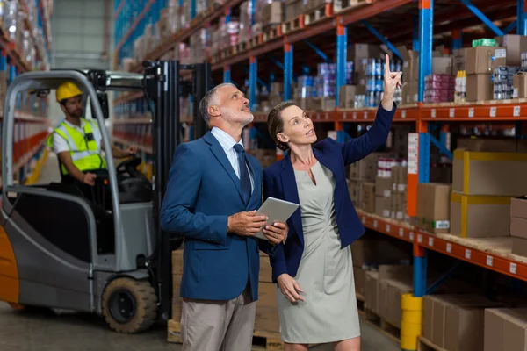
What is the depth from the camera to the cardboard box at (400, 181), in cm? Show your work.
Opposite edges: (399, 165), (399, 193)
True size across the line of sight ~ 21.7 cm
Apparent size = 193 - 165 = 28 px
Focal length ~ 770 px
Distance = focal length * true size / apparent size = 770 * 21.7 / 28 = 596.8 cm
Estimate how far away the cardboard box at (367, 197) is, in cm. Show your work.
Opposite edges: (368, 182), (367, 212)
True size across the line of sight ~ 26.1 cm
Apparent size = sqrt((368 - 367)**2 + (212 - 182)**2) = 30 px
Distance = focal length * true size / apparent size = 770 * 26.1 / 30 = 669.9 cm
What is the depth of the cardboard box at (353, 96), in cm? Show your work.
Opposite edges: (339, 96), (365, 96)
True size across the line of sight ~ 22.7 cm
Apparent size = 365 - 339 = 26 px
Distance = focal length * true size / apparent size = 770 * 22.7 / 26 = 672.3 cm
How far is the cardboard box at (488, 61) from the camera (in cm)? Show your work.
Opposite edges: (465, 60), (506, 60)
True size across the line of sight ~ 25.4 cm
Apparent size = 506 - 465 = 41 px
Distance = focal length * true size / apparent size = 770 * 25.4 / 41 = 477.0 cm
